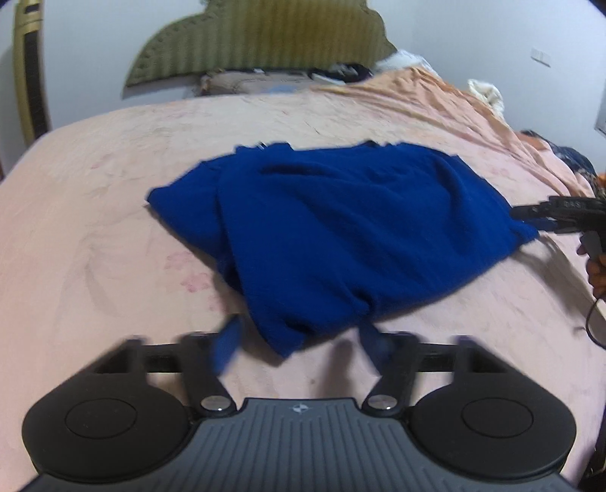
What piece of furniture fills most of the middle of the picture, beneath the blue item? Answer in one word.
Bed
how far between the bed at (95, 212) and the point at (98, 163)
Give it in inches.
5.5 inches.
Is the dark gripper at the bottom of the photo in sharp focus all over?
No, its far tips are blurry
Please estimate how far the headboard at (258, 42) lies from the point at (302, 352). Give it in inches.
62.6 inches.
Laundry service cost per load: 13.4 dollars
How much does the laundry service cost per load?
13.4 dollars
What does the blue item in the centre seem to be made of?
It seems to be made of soft fabric.
